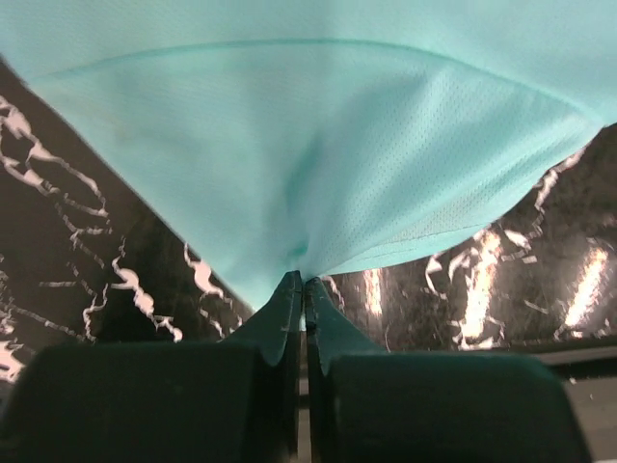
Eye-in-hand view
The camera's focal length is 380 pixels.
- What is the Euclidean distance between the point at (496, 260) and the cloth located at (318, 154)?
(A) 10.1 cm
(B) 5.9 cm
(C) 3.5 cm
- (A) 10.1 cm
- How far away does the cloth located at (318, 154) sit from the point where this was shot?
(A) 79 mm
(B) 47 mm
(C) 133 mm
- (C) 133 mm
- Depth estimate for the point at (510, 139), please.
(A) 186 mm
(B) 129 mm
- (B) 129 mm
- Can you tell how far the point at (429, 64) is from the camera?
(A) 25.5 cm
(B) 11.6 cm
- (B) 11.6 cm
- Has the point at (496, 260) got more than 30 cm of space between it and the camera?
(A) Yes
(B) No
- (B) No
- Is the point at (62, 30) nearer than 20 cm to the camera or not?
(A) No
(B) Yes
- (B) Yes
